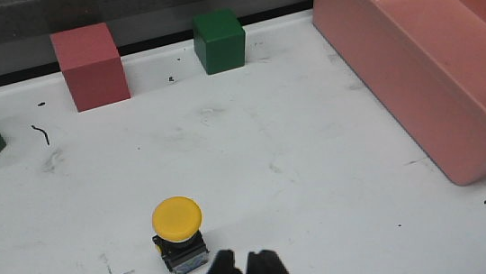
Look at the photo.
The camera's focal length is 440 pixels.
If the gripper drifted off the pink cube @ (86,52) and ended up over the green cube @ (219,32), which way did it drift, right or left?
(a) right (b) left
Answer: (a) right
In a smallest-to-largest lineup, would putting the yellow-capped button @ (176,219) after the green cube @ (219,32) be a mistake?
(a) yes (b) no
Answer: (a) yes
In a depth map coloured red for near and blue for far, would the yellow-capped button @ (176,219) be redder than the green cube @ (219,32)?
(a) yes (b) no
Answer: (a) yes
Which word should not go in the gap of 'in real life, the yellow-capped button @ (176,219) is ___ than the green cube @ (219,32)', smaller or bigger?
(a) bigger (b) smaller
Answer: (a) bigger
Looking at a transparency of this image from the side where it reads correctly, is the pink cube @ (86,52) to the left or right?
(a) right (b) left
Answer: (b) left
